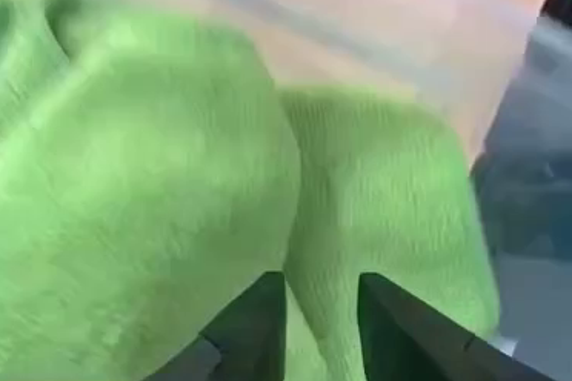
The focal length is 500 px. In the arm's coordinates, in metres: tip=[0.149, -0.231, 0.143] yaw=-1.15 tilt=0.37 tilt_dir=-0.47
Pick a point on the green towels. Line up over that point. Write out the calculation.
Green towels: at (126, 192)
Where the gripper would land: (215, 213)
Gap right in the image ≈ -0.042 m
Gap up in the image ≈ 0.023 m
Image right, in the arm's axes = (cos(yaw), sin(yaw)) = (cos(-1.15), sin(-1.15)) = (0.408, -0.913)
Image up, in the arm's axes = (-sin(yaw), cos(yaw)) = (0.913, 0.408)
Move = gap right * image right + gap up * image up = -0.042 * (0.408, -0.913) + 0.023 * (0.913, 0.408) = (0.004, 0.048) m
New position = tip + move = (0.149, -0.231) + (0.004, 0.048) = (0.153, -0.183) m
Length of the move = sqrt(0.004^2 + 0.048^2) = 0.048 m
Lined up already (within 0.02 m)? 0.048 >= 0.02, so no
